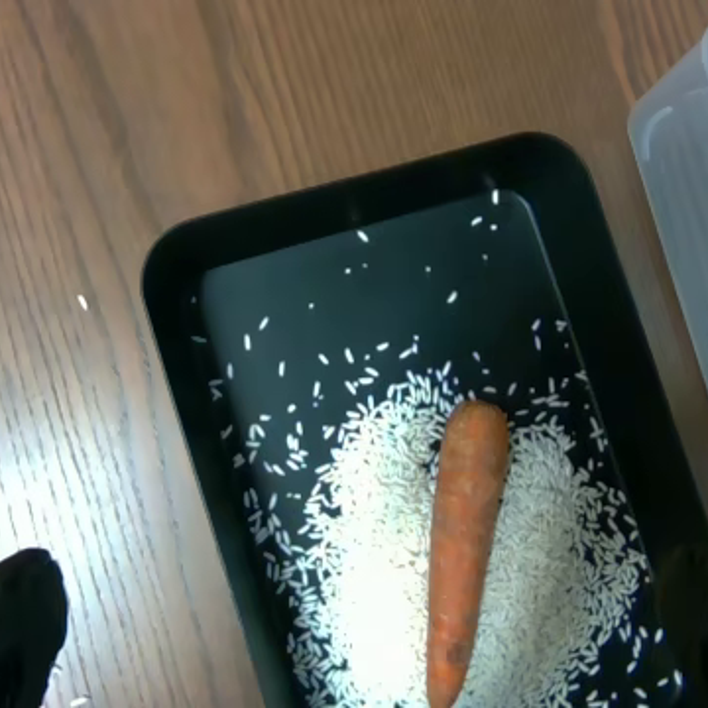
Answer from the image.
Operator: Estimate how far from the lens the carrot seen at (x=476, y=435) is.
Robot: 10.2 inches
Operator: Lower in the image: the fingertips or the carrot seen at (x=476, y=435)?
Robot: the fingertips
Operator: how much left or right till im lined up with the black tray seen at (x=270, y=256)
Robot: left 1.5 inches
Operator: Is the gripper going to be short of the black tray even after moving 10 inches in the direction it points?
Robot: no
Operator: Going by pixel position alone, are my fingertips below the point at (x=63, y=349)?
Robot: yes
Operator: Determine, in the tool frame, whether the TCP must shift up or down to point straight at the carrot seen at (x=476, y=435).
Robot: down
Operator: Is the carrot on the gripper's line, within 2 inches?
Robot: no
